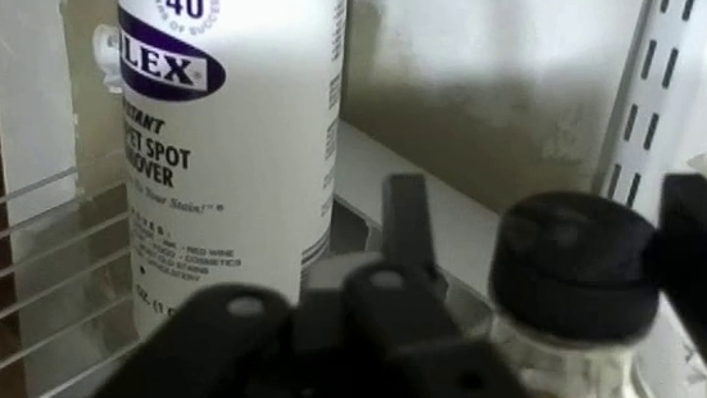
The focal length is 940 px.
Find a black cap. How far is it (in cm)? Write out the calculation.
Pixel: (574, 288)
Edges: (493, 257), (646, 274)
Size in pixels = √((646 − 493)² + (274 − 257)²) = 154 px
Physical size ≈ 2.6 cm
Distance from the camera = focal length × physical size ÷ size in pixels = 940 × 2.6 ÷ 154 = 15.9 cm
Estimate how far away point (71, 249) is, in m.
0.827
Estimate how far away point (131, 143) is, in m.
0.332
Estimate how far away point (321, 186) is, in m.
0.346
